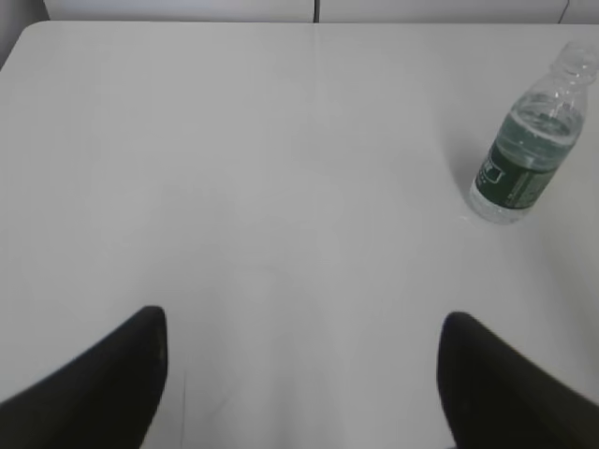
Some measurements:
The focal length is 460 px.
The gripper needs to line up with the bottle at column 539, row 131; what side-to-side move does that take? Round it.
18 centimeters to the right
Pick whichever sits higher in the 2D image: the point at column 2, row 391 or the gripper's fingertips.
The gripper's fingertips
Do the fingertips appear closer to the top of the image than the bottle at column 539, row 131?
No
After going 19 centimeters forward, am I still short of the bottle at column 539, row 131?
Yes
